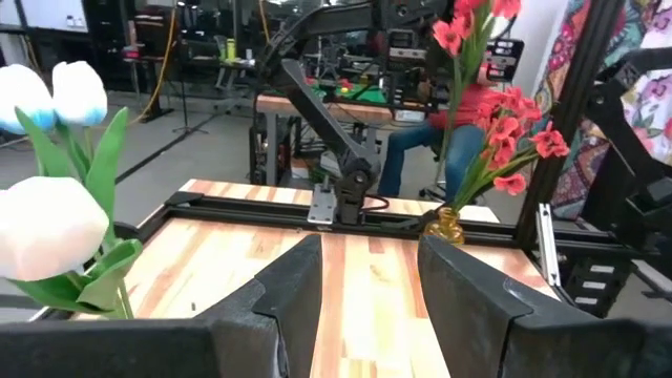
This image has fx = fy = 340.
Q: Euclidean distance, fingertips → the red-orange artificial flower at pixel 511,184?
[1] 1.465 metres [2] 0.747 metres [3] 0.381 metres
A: 3
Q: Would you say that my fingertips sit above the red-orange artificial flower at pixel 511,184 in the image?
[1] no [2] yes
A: 1
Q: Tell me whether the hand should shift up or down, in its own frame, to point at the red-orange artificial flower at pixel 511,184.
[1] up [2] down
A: 2
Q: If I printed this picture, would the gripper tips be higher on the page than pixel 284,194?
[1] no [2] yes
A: 1
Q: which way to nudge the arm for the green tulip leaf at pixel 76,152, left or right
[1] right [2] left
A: 2
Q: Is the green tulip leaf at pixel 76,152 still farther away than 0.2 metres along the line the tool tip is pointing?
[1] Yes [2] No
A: 2
